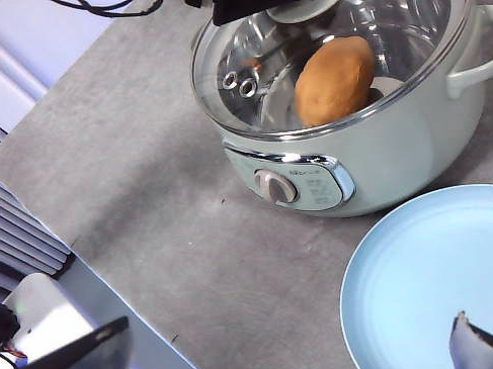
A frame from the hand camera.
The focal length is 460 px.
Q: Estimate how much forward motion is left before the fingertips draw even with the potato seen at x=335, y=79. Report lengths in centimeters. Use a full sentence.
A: Measured along the approach axis, the fingertips are short of the potato seen at x=335, y=79 by 30.6 cm.
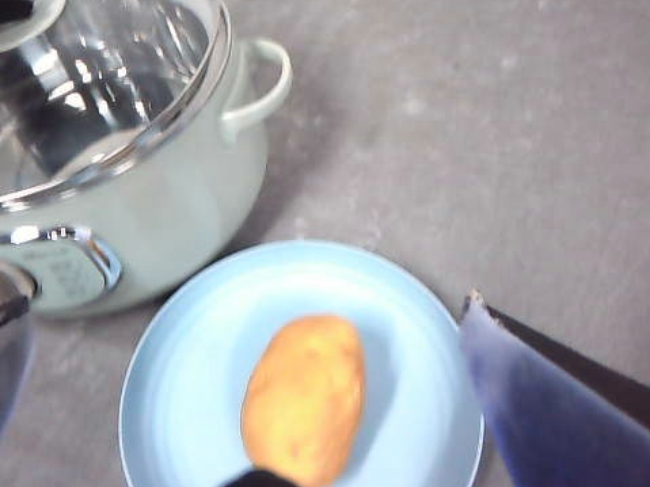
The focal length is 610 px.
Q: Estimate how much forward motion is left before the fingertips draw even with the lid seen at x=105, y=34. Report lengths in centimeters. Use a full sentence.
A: Measured along the approach axis, the fingertips are short of the lid seen at x=105, y=34 by 37.1 cm.
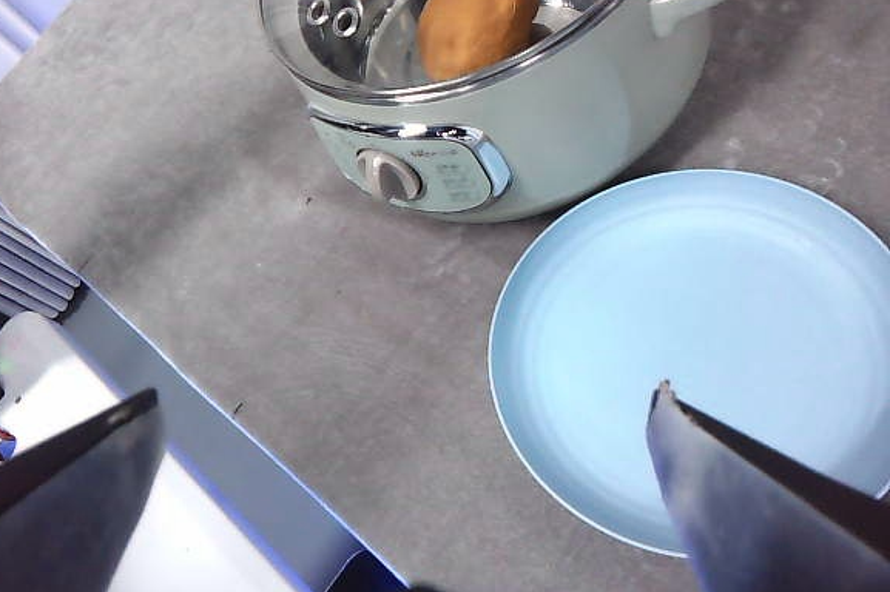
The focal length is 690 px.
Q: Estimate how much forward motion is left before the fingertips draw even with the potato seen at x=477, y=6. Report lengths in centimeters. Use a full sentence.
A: Measured along the approach axis, the fingertips are short of the potato seen at x=477, y=6 by 30.7 cm.
